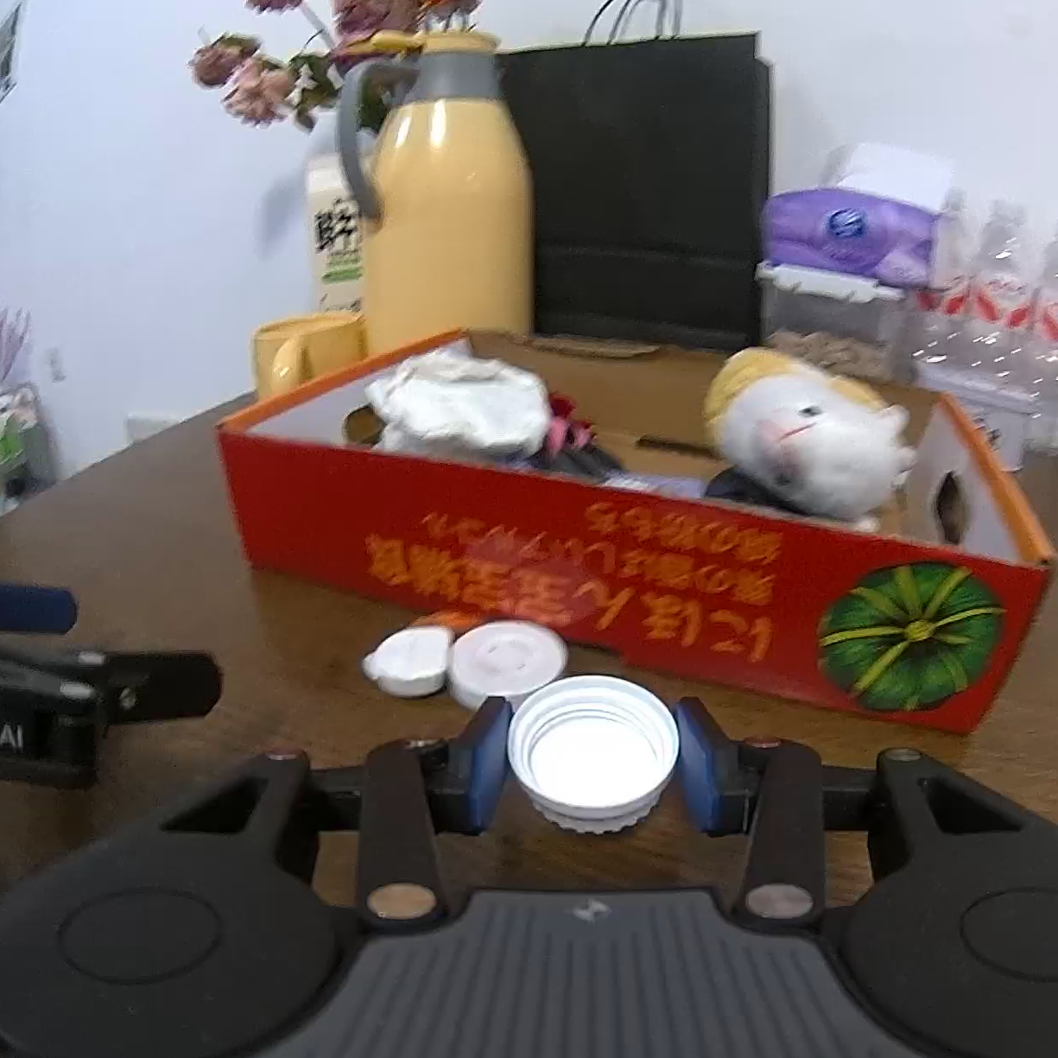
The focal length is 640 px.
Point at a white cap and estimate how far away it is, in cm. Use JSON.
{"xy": [507, 656], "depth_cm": 21.5}
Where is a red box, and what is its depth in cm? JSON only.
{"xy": [905, 622], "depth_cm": 17.8}
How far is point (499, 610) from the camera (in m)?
0.233
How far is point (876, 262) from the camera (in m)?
0.396
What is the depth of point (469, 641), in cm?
22.2
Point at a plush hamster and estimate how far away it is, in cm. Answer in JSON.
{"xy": [809, 434], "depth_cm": 21.6}
